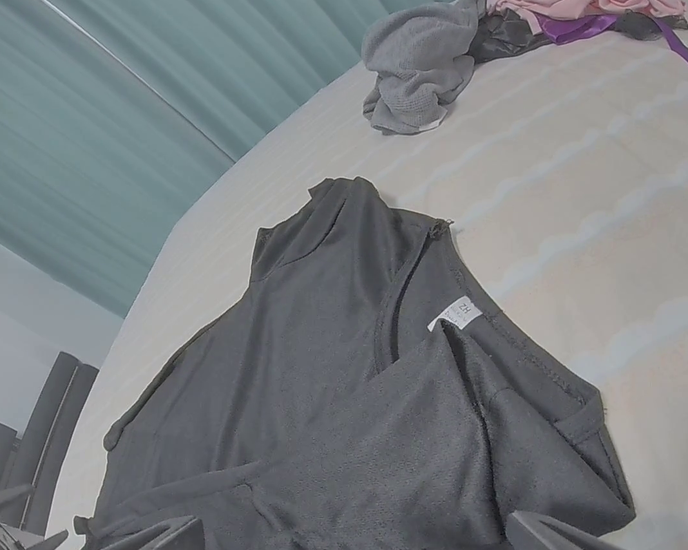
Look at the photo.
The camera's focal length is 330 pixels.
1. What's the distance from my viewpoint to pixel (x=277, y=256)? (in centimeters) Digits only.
39.9
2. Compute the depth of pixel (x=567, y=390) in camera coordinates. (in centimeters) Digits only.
13.0
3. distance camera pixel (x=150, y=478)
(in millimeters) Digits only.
303
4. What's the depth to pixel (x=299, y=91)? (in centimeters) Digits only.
153.7
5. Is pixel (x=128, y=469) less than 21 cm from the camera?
Nope
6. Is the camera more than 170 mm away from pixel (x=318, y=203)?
Yep
